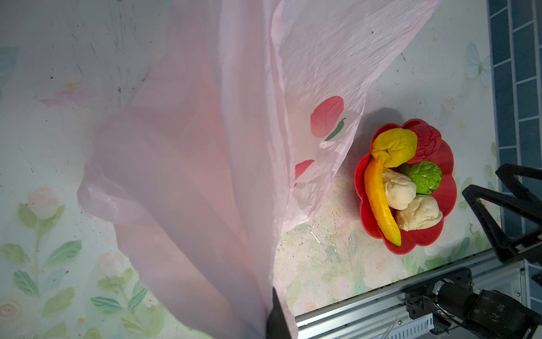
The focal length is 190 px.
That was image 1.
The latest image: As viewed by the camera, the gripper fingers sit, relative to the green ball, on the left.
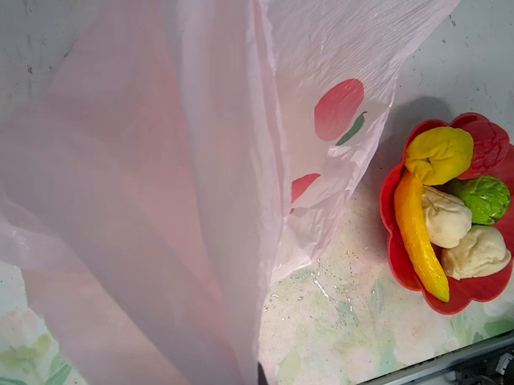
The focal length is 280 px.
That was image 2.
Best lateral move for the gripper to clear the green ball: left.
